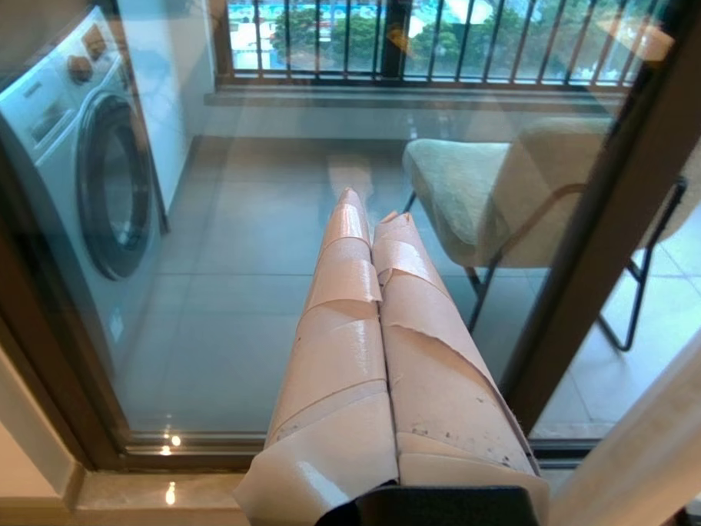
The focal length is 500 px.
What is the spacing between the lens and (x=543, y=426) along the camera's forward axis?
1.31 meters

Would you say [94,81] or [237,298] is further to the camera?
[237,298]

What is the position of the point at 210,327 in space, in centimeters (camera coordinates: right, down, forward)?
(-23.8, 10.9, 83.5)

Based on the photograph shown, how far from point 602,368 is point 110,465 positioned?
1.34m

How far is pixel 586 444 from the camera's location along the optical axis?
1.25 metres

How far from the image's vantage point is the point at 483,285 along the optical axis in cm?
80.2

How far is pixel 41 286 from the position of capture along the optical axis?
2.235ft

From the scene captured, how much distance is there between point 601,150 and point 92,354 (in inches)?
32.58

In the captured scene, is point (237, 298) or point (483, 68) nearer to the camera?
point (483, 68)

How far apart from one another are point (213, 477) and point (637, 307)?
119.3cm

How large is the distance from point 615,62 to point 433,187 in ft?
0.80

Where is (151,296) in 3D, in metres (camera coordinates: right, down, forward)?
(-0.316, 0.053, 0.777)

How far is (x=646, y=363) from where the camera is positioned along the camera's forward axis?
1.51 m

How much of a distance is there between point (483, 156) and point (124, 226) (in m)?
0.49

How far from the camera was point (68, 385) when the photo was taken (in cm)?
83.3

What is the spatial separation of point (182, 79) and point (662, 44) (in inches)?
20.62

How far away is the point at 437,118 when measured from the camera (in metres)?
0.61

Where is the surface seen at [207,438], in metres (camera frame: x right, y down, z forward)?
(-0.312, 0.384, 1.067)

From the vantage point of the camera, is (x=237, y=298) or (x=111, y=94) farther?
(x=237, y=298)

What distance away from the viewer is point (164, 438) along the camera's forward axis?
106.1 cm

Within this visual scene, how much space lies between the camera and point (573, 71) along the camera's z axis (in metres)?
0.57
